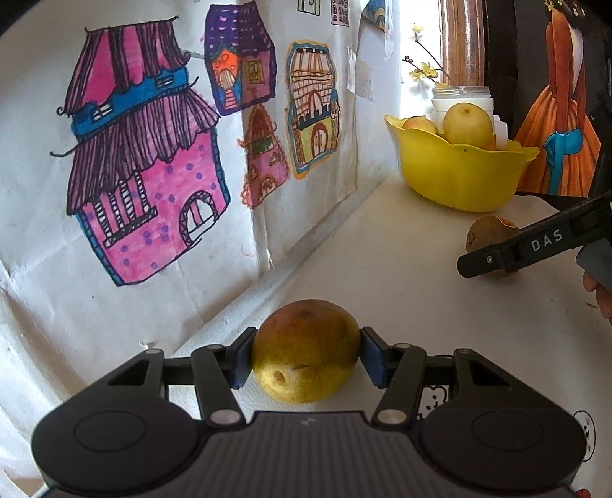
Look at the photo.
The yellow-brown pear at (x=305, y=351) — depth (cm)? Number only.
11.3
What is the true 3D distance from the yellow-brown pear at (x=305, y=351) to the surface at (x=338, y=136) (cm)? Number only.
19.6
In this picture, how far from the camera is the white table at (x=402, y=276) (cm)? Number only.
23.2
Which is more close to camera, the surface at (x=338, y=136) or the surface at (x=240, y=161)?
surface at (x=240, y=161)
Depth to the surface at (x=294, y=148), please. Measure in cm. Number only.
18.3
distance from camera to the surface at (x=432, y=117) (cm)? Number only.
30.0
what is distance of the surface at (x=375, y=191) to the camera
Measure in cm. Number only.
36.8
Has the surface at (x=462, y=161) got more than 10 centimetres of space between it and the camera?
yes
